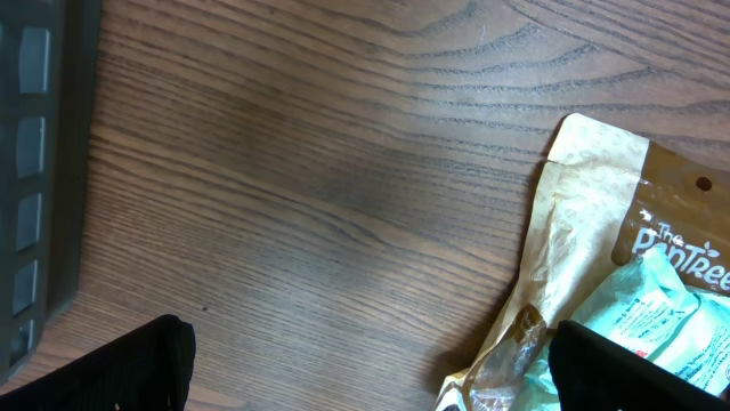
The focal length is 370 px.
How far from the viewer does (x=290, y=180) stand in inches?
8.32

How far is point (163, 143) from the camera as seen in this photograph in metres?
0.208

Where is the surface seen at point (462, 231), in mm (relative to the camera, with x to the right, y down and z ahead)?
(56, 14, 215)

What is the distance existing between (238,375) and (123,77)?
19.9 cm

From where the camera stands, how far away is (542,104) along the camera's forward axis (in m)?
0.192

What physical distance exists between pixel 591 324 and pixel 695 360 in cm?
4.2

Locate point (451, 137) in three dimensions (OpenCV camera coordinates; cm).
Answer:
(4.6, -3.7, 19.9)

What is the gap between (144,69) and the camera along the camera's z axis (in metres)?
0.197

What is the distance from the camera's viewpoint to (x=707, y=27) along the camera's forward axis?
6.99 inches

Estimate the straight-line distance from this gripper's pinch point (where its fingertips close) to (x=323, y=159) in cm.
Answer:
12.9

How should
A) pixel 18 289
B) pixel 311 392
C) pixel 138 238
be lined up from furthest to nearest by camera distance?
pixel 311 392
pixel 138 238
pixel 18 289

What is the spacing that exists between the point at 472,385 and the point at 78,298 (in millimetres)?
260

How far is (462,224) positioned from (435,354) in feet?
0.299

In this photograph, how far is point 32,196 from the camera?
6.55 inches

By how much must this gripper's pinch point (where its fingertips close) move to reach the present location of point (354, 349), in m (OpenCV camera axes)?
(-0.007, 0.060, 0.148)

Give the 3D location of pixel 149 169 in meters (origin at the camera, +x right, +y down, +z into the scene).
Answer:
(-0.125, -0.022, 0.213)

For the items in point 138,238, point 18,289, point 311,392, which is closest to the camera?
point 18,289

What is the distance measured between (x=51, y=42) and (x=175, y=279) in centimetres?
14.1

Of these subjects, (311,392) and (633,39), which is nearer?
(633,39)

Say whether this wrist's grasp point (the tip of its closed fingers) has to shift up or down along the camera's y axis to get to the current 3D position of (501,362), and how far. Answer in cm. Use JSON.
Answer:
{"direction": "down", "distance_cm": 5.6}

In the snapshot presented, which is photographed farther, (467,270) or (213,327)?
(213,327)

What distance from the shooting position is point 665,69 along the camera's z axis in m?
0.184

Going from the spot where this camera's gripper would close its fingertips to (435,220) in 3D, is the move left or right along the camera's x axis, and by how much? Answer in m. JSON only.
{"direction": "right", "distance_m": 0.041}

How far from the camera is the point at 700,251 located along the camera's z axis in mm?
180

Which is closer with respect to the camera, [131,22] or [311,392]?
[131,22]

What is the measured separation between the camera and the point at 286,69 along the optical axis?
19.3 centimetres

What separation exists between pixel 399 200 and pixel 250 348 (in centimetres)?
14.3
